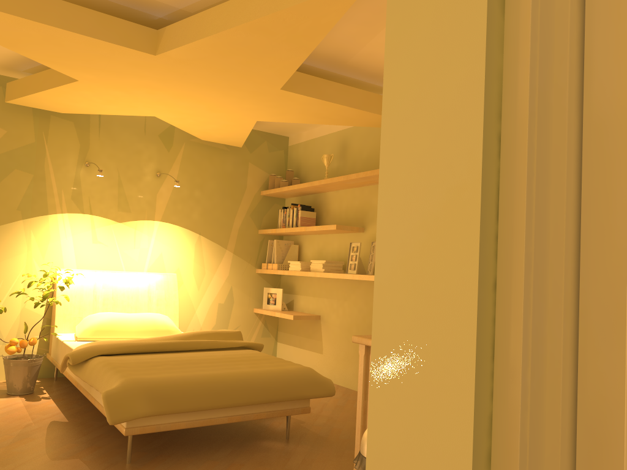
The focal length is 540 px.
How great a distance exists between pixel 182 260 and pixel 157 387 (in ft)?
8.57

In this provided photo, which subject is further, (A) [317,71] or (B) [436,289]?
(A) [317,71]

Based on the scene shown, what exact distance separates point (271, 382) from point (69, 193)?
2.71m

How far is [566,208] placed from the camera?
118cm

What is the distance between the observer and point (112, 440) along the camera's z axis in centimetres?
296

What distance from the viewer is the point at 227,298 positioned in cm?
535

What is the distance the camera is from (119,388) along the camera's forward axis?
8.21ft

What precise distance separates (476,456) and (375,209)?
3.46 metres

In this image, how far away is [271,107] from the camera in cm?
395

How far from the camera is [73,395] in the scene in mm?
3918

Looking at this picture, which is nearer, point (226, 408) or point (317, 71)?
point (226, 408)

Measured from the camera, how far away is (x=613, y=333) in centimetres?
111

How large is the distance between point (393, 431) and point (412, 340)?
9.3 inches

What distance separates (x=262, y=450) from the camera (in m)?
2.93

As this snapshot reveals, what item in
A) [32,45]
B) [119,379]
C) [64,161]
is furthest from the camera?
[64,161]

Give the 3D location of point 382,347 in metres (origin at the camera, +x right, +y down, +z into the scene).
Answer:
(0.18, 0.29, 1.40)

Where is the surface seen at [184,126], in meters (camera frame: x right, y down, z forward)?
(-1.10, -0.92, 4.64)

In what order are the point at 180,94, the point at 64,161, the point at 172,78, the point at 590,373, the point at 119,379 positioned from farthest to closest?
the point at 64,161
the point at 180,94
the point at 172,78
the point at 119,379
the point at 590,373

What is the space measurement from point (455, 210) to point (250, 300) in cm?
442

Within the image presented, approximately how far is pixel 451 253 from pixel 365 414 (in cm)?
123

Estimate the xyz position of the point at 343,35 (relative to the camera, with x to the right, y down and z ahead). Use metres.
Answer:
(0.18, -1.20, 3.26)

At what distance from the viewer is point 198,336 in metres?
3.84

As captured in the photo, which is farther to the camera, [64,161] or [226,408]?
[64,161]
